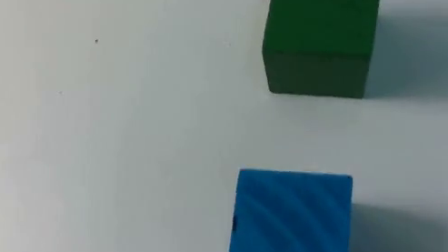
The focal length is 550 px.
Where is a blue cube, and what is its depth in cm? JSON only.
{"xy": [291, 231], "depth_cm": 23.5}
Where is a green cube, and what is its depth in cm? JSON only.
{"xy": [323, 35], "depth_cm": 25.5}
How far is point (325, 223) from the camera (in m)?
0.232
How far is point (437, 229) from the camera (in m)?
0.267
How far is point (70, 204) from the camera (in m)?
0.320
